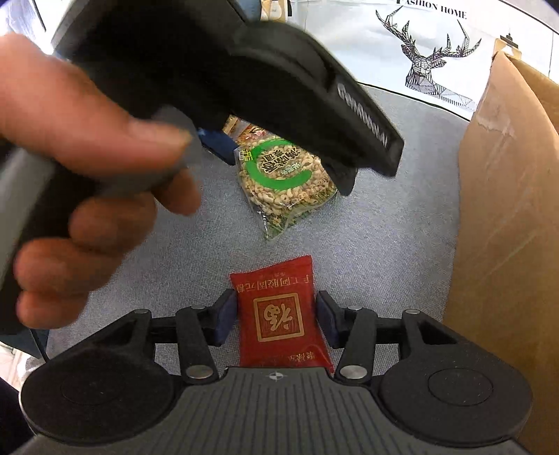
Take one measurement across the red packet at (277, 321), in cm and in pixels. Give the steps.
Real size ≈ 3.7 cm
Edge pixels: (240, 329), (315, 314)
Size in the image = √((315 − 240)² + (329 − 314)²) = 76 px
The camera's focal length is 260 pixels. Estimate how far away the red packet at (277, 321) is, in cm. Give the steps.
Distance = focal length × real size ÷ size in the image = 260 × 3.7 ÷ 76 = 12.7 cm
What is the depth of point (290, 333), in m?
0.117
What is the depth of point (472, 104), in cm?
26.6
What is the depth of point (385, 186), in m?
0.198
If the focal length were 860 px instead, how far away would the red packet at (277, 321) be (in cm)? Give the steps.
Distance = focal length × real size ÷ size in the image = 860 × 3.7 ÷ 76 = 41.9 cm
